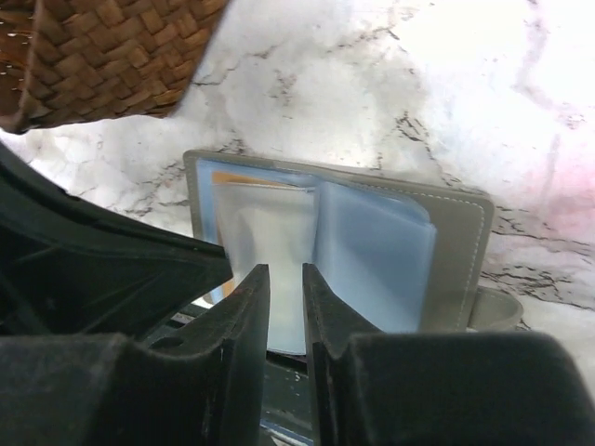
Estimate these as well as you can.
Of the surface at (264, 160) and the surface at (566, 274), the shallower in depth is the surface at (566, 274).
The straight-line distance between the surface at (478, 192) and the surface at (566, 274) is 4.5 centimeters.
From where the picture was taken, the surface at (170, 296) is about 17.5 centimeters away.
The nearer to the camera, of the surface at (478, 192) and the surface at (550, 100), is the surface at (550, 100).
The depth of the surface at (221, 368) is 6.1 centimeters.
